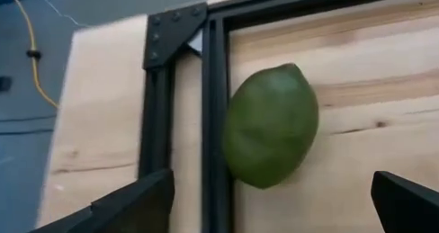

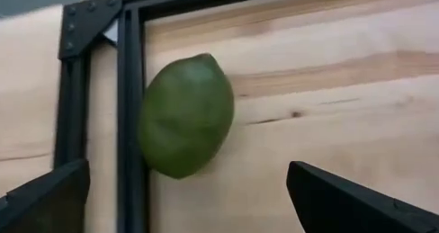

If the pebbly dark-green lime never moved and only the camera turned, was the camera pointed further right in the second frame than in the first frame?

Yes

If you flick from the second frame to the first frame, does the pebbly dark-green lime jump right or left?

Right

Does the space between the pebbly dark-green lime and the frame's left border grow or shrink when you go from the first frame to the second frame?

Shrink

